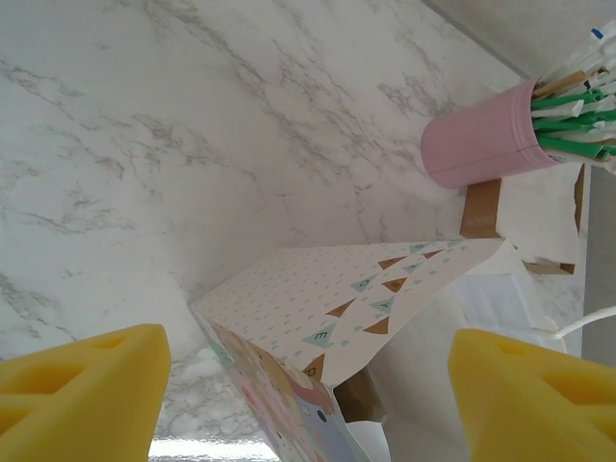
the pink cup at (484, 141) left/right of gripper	right
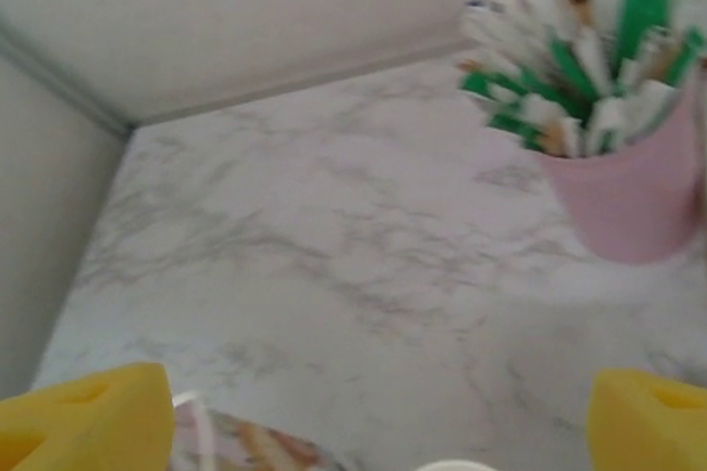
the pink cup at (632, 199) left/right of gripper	right
